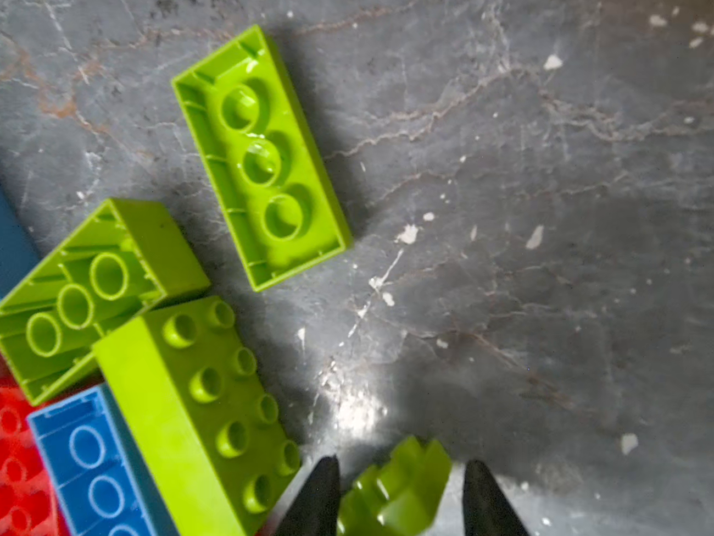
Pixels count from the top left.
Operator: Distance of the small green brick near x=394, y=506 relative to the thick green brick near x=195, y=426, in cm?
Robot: approx 5.6 centimetres
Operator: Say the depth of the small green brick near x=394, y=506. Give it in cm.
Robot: 9.4 centimetres, roughly.
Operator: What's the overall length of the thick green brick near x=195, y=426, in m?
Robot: Roughly 0.062 metres.
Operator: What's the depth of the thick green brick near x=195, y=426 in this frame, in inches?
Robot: 3.9 inches.
